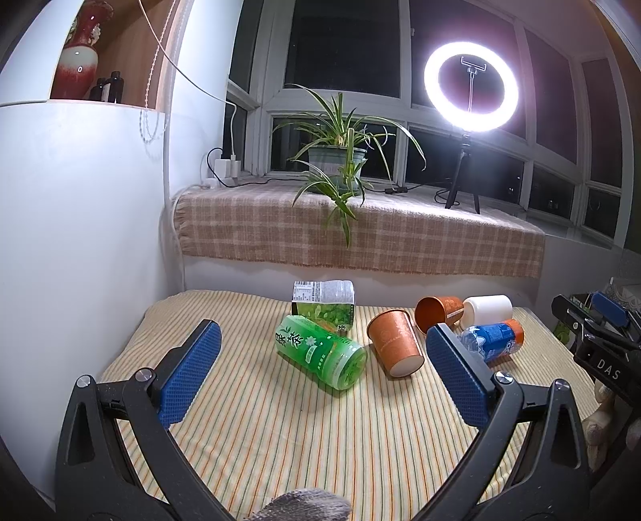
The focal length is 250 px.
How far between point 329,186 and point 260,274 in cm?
24.1

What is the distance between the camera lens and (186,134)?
0.488 m

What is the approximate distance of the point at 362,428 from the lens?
227mm

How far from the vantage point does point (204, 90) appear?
0.506 meters

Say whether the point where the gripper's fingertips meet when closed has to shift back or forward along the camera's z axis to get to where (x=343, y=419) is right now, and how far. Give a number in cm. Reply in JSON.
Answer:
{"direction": "forward", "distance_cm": 10.9}

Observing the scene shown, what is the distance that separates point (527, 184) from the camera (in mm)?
1103

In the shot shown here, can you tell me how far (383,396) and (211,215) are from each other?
45.1 centimetres

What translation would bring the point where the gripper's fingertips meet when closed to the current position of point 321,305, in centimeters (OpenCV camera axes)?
(0.0, 4.4, 23.3)

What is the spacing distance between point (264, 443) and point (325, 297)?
0.741 ft

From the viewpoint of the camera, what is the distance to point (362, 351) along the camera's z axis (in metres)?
0.284

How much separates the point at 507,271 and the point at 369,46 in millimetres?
1218

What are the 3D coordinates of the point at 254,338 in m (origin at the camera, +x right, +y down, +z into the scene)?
(-0.107, 0.136, 0.366)

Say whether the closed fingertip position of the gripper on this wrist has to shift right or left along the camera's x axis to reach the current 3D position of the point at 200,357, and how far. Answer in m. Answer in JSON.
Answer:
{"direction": "left", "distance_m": 0.048}

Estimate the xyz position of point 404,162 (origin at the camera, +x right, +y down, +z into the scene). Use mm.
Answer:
(411, -455, 1122)

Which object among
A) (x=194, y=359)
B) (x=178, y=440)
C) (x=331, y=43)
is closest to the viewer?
(x=194, y=359)

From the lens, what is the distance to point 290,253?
1.626ft

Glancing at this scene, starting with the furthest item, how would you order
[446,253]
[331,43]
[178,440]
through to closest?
[331,43] → [446,253] → [178,440]

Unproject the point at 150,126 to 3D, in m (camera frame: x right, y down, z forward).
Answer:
(-0.342, -0.255, 0.356)

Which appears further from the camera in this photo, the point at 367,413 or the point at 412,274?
the point at 412,274

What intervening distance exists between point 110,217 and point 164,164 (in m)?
0.191

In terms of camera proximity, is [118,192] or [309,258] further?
[309,258]

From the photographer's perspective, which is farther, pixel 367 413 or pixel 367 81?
pixel 367 81

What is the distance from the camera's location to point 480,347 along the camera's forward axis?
0.284m

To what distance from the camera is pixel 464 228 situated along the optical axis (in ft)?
1.516

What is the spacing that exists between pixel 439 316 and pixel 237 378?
0.350 meters

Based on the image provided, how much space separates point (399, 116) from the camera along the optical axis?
1038mm

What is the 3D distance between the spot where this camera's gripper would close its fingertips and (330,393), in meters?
0.204
